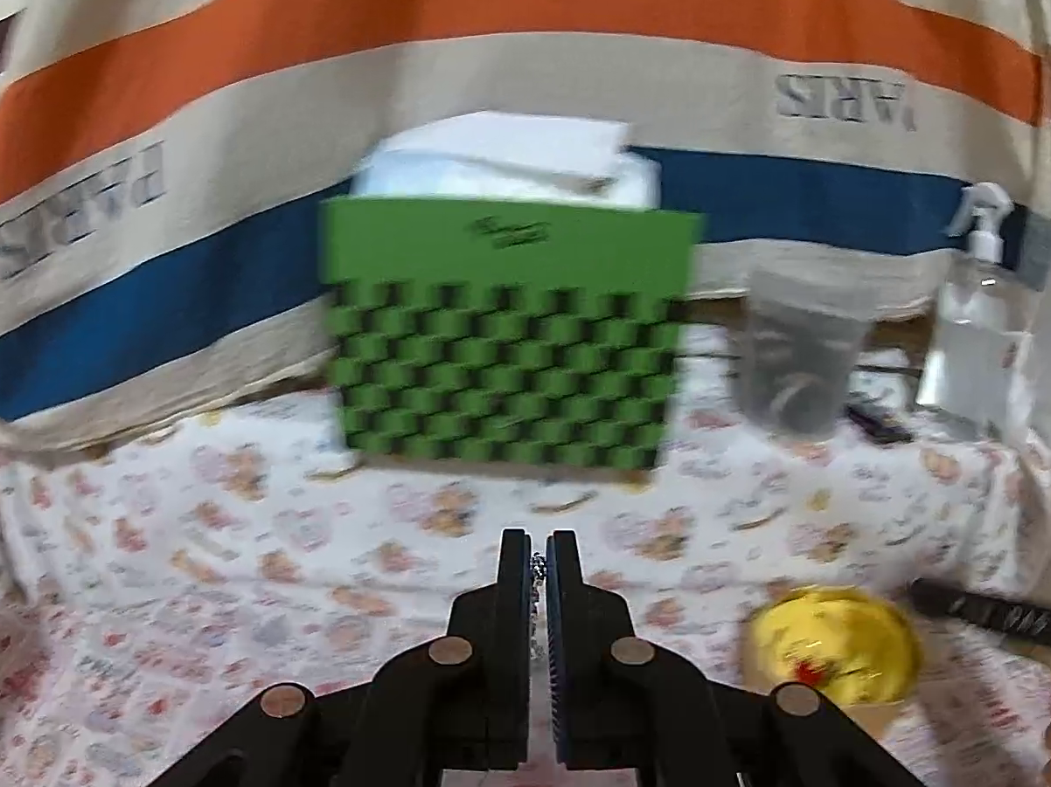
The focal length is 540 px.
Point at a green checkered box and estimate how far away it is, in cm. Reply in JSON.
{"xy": [490, 329], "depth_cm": 25.0}
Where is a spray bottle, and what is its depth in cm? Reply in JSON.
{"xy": [981, 305], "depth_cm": 31.7}
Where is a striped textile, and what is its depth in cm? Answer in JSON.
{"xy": [97, 207], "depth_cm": 21.9}
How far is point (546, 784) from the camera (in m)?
0.230
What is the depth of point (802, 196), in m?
0.340
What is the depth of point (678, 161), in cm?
32.7
